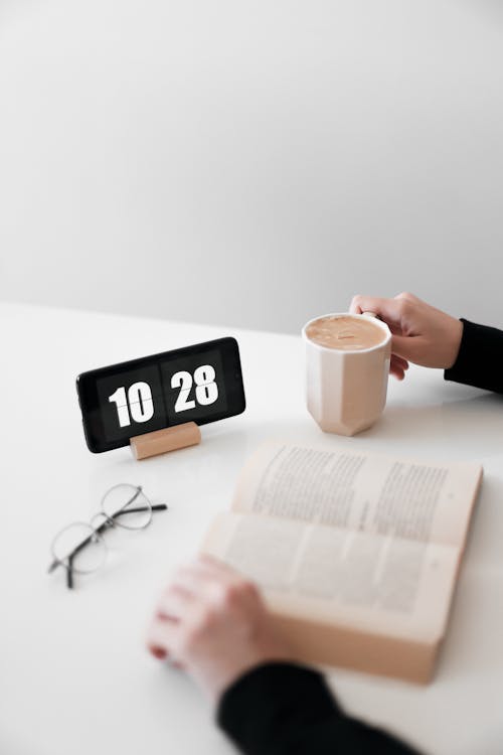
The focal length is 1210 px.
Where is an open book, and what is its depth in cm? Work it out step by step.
Location: (351, 551)
Opposite edges: (236, 488), (450, 605)
Size in the image = √((450 − 236)² + (605 − 488)²) = 244 px
Actual size ≈ 18.9 cm
Depth = focal length × actual size ÷ size in the image = 1210 × 18.9 ÷ 244 = 93.7 cm
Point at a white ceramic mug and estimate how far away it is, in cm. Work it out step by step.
Location: (347, 381)
Opposite edges: (338, 433), (358, 315)
Size in the image = √((358 − 338)² + (433 − 315)²) = 120 px
Actual size ≈ 10.8 cm
Depth = focal length × actual size ÷ size in the image = 1210 × 10.8 ÷ 120 = 108.9 cm
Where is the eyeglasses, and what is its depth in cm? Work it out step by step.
Location: (89, 537)
Opposite edges: (49, 572), (144, 494)
Size in the image = √((144 − 49)² + (572 − 494)²) = 123 px
Actual size ≈ 10.2 cm
Depth = focal length × actual size ÷ size in the image = 1210 × 10.2 ÷ 123 = 100.3 cm
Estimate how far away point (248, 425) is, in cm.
115.8
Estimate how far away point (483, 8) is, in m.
1.532
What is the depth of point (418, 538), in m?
0.959
